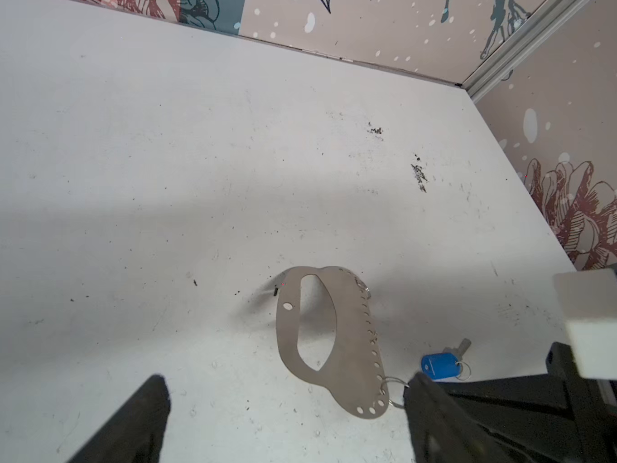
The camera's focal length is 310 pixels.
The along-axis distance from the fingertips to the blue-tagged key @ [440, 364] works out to 153 millimetres.
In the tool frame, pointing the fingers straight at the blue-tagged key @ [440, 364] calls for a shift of 159 millimetres to the right and 185 millimetres down.
